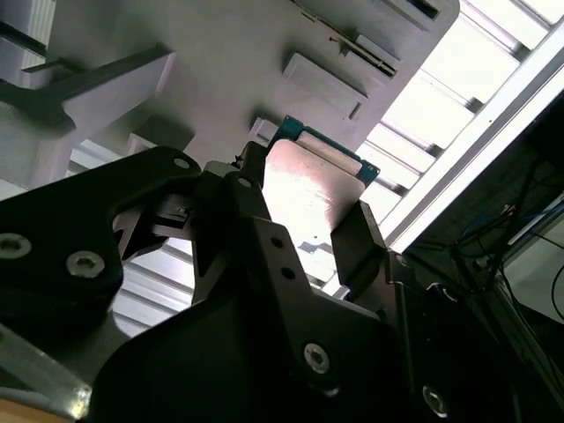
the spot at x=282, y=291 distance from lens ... 7.5 centimeters
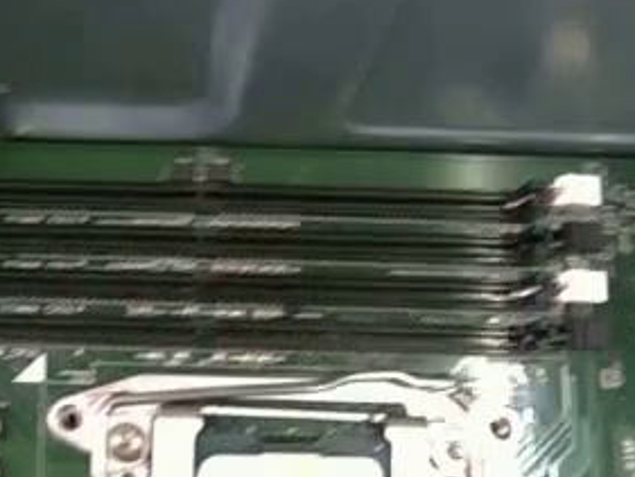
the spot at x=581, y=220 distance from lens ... 20.3 centimeters
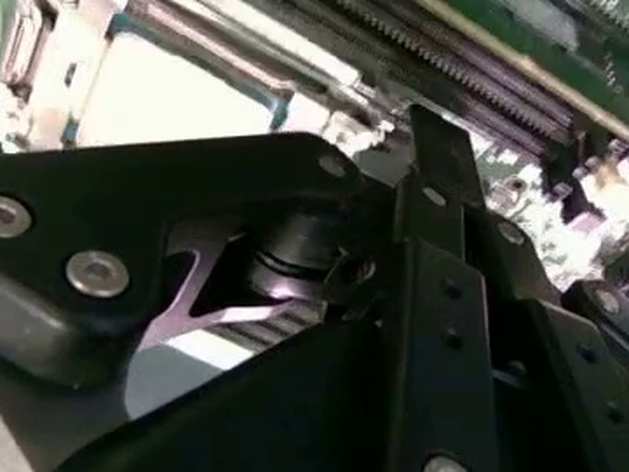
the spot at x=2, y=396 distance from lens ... 7.4 centimeters
